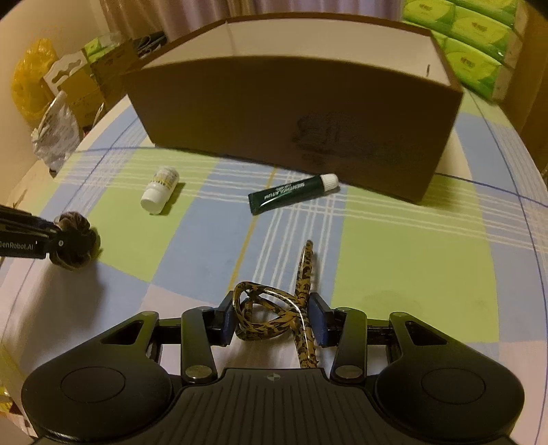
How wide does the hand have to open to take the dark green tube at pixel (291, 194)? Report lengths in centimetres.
Just about 1.9 cm.
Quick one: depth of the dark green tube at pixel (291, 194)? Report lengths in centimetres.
The camera is 22.4 cm from the dark green tube at pixel (291, 194).
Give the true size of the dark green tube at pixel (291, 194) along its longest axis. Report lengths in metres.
I'd say 0.084 m.
